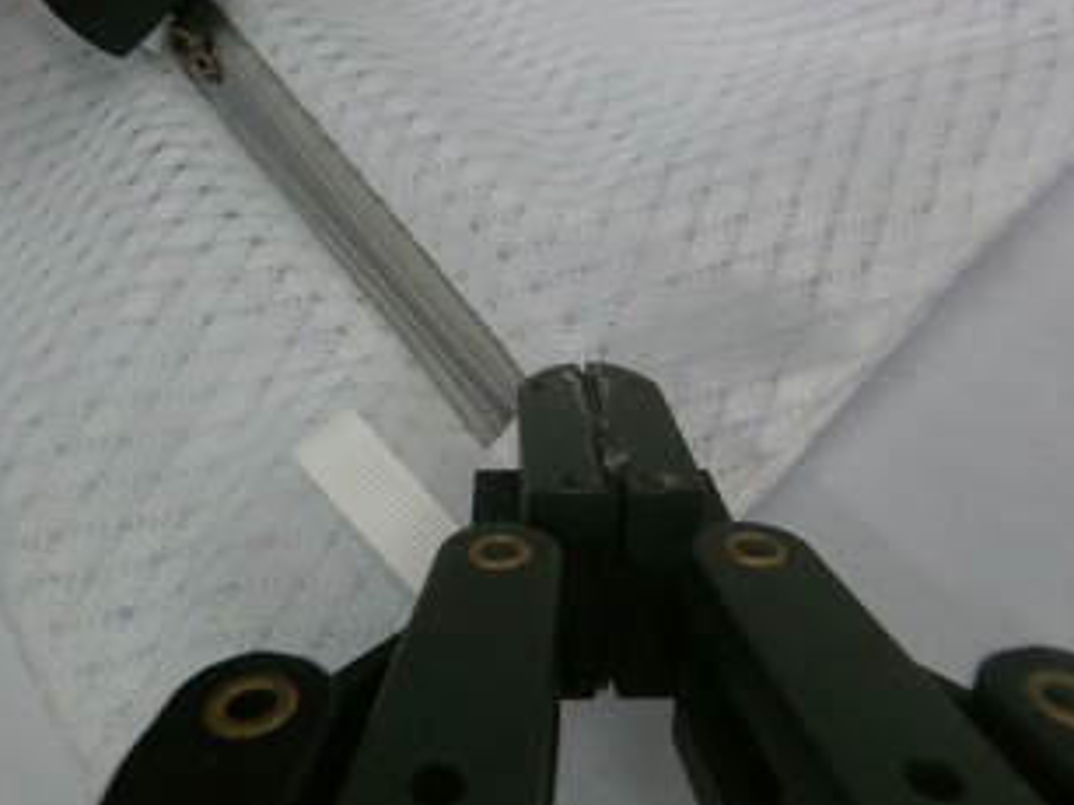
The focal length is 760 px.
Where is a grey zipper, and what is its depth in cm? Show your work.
Location: (355, 236)
Edge pixels: (319, 239), (377, 194)
Size in pixels = √((377 - 319)² + (239 - 194)²) = 73 px
Physical size ≈ 1.3 cm
Depth = focal length × physical size / size in pixels = 760 × 1.3 / 73 = 13.5 cm
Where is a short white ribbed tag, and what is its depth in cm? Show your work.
Location: (369, 498)
Edge pixels: (350, 524), (410, 470)
Size in pixels = √((410 - 350)² + (524 - 470)²) = 81 px
Physical size ≈ 1.0 cm
Depth = focal length × physical size / size in pixels = 760 × 1.0 / 81 = 9.4 cm
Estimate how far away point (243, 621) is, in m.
0.094
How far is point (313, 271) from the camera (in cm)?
13.2
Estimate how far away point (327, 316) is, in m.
0.129
